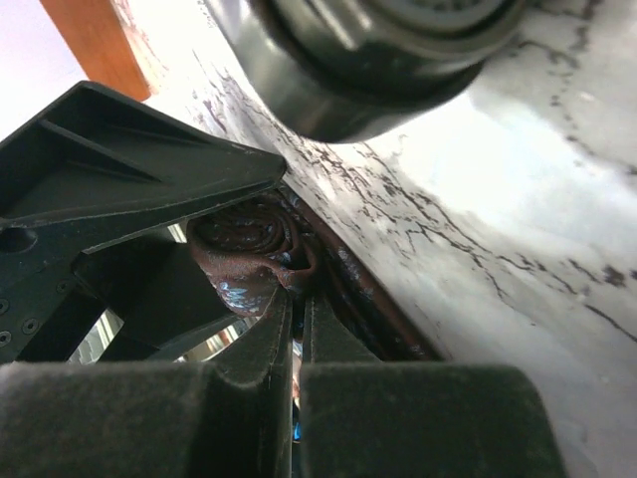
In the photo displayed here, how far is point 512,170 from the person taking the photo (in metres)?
0.052

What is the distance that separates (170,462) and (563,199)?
50 millimetres

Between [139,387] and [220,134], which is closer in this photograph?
[139,387]

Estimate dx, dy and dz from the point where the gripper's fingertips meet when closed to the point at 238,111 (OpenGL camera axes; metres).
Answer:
(-0.027, 0.071, -0.006)

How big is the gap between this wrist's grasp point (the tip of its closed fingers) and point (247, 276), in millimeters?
26

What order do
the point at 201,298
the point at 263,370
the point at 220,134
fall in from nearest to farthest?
the point at 263,370 < the point at 201,298 < the point at 220,134

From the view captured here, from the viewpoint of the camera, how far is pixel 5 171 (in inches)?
4.69

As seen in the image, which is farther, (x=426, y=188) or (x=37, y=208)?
(x=37, y=208)

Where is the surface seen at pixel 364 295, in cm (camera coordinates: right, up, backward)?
(1.3, -1.6, -11.9)

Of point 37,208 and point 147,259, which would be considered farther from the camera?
point 147,259

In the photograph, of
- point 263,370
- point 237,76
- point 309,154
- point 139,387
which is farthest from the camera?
point 237,76

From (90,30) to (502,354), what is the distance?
1.364ft

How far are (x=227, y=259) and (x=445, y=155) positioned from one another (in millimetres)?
90

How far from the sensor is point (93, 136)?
0.468 ft

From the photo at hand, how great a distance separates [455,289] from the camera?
8.1cm

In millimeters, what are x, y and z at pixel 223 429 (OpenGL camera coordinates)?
(-10, -20, -41)

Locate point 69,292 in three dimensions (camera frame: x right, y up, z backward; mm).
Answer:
(-102, -21, -156)

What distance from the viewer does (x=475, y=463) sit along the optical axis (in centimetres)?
2.9

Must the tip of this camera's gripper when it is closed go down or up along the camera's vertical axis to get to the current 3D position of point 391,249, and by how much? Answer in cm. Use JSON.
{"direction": "up", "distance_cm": 1.8}

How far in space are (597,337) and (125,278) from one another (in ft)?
0.602

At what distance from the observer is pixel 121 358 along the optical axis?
0.554 ft

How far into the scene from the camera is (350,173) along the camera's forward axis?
0.096 meters

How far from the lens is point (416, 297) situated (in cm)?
9.9

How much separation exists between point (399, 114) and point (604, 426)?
0.062 m

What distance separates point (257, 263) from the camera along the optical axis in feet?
0.419

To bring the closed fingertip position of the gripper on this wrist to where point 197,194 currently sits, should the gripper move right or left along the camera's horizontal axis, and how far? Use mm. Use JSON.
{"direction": "left", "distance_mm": 33}
